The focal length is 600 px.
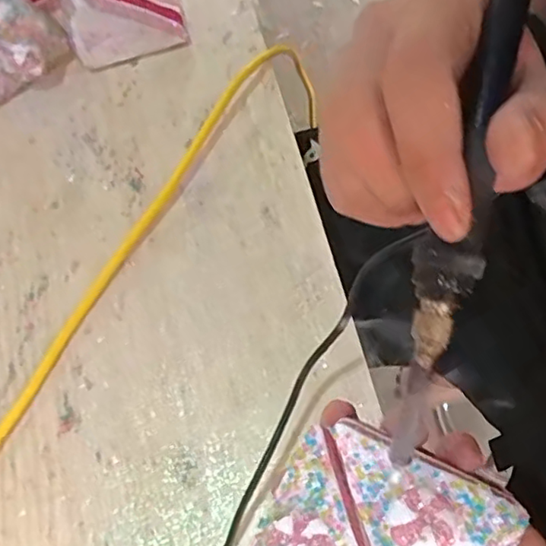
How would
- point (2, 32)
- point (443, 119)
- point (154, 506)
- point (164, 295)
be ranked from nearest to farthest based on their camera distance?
1. point (443, 119)
2. point (154, 506)
3. point (164, 295)
4. point (2, 32)

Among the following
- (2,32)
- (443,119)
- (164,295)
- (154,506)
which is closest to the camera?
(443,119)

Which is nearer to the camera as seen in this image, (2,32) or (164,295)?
(164,295)

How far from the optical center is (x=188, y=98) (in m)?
0.537

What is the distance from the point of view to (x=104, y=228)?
0.500 metres

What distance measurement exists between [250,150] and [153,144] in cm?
8.1

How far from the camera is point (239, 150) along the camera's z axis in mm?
507

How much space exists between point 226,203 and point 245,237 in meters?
0.034

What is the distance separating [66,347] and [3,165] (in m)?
0.171

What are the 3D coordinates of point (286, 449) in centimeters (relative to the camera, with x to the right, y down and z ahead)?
(1.1, 12.3, 40.8)

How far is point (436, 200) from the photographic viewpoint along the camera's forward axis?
171 millimetres

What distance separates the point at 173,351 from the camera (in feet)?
1.481

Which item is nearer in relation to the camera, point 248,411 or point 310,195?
point 248,411

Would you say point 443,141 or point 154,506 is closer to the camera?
point 443,141

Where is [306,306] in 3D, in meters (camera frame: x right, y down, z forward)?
(0.027, 0.026, 0.445)

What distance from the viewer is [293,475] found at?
25.8 centimetres

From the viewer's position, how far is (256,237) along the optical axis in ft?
1.555

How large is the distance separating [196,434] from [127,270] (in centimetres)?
13.8

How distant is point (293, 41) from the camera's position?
4.950ft

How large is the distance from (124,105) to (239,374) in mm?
258

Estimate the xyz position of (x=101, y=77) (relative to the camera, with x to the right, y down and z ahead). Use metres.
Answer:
(-0.139, -0.163, 0.560)

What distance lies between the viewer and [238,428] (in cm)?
42.0
